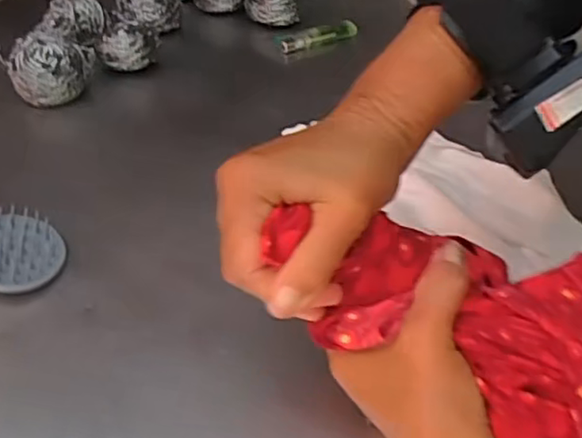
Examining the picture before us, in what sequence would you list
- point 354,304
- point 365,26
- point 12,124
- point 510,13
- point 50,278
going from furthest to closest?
1. point 365,26
2. point 12,124
3. point 50,278
4. point 354,304
5. point 510,13

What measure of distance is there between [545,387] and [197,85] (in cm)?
43.3

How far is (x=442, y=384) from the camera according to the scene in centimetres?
27.0

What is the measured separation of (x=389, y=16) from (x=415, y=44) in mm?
441

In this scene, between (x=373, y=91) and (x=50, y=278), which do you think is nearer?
(x=373, y=91)

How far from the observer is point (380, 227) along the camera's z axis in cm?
29.2

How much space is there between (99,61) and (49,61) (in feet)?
0.170

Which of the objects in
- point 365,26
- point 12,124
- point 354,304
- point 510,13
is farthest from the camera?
point 365,26

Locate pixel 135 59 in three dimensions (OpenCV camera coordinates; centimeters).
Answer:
(-14.8, -15.3, 60.2)

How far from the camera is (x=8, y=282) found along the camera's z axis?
0.407 meters

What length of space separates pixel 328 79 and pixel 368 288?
1.122 ft

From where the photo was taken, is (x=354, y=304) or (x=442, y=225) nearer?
(x=354, y=304)

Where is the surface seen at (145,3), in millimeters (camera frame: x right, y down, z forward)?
(-154, -228, 667)

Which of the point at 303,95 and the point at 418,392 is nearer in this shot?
the point at 418,392

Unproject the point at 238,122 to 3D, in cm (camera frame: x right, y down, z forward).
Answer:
(-4.6, -8.3, 54.7)

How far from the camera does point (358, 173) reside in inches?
10.16

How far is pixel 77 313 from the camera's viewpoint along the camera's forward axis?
40.1cm

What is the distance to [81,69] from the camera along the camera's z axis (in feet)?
1.879

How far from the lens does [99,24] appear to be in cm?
64.0

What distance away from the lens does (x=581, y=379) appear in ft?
0.858

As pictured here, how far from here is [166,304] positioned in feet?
1.315

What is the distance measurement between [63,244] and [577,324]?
0.331 m

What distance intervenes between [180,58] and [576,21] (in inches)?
17.07
